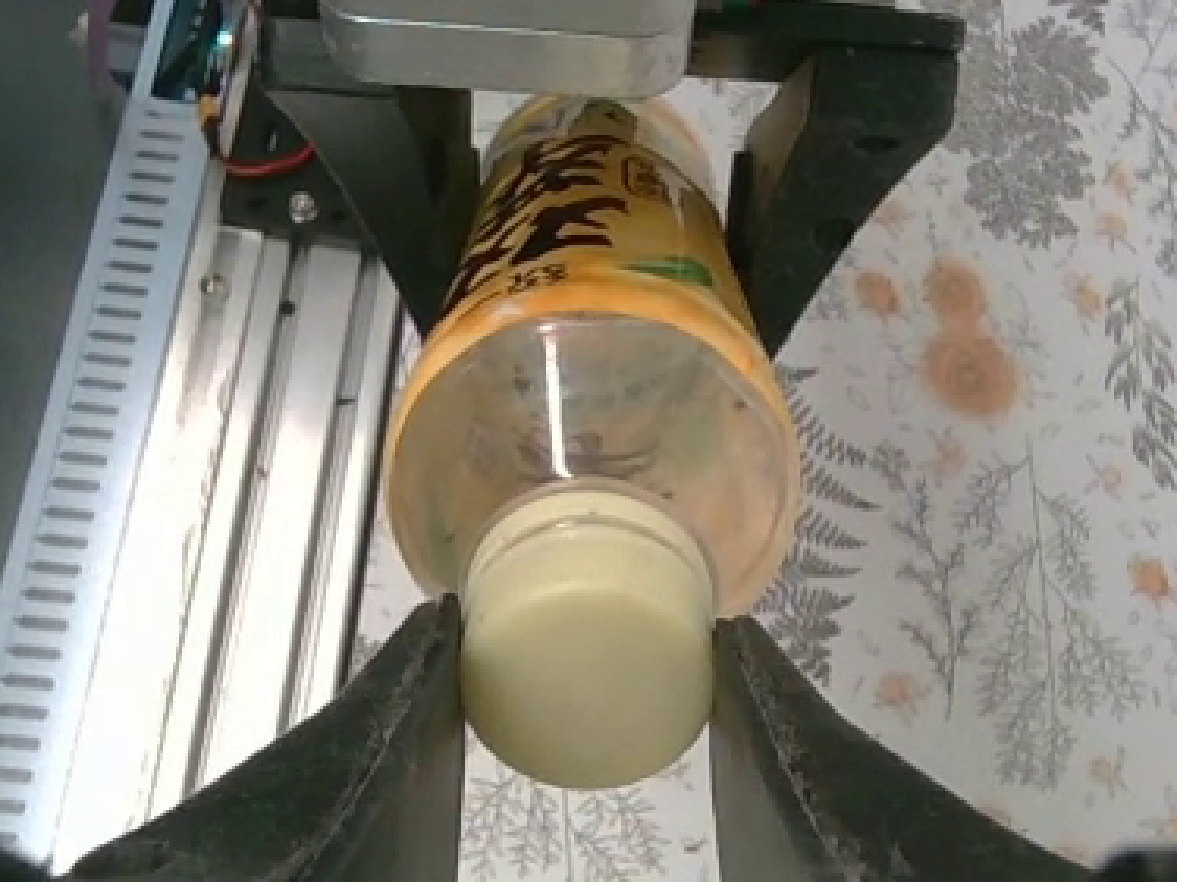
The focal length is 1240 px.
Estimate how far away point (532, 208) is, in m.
0.203
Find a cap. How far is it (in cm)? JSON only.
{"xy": [585, 582], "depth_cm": 13.6}
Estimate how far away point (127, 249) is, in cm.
51.9
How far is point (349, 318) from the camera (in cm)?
52.5
